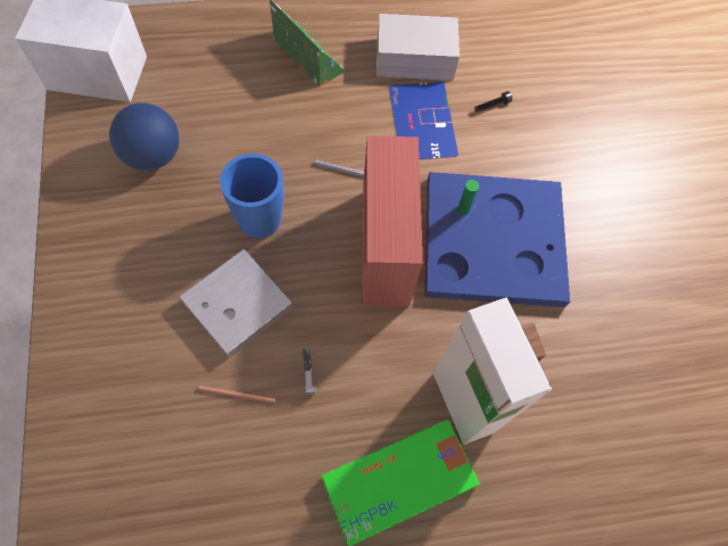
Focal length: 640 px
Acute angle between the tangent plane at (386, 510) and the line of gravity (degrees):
90 deg
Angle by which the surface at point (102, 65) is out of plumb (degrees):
0 deg
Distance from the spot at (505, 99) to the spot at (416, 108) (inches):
3.3 in
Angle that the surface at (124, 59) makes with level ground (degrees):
90 deg
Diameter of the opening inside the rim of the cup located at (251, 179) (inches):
1.6 in
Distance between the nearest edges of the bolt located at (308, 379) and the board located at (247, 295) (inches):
1.3 in
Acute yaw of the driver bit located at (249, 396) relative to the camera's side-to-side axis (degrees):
9 deg
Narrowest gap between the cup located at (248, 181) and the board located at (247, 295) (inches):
0.6 in
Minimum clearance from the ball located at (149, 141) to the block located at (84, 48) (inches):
1.5 in
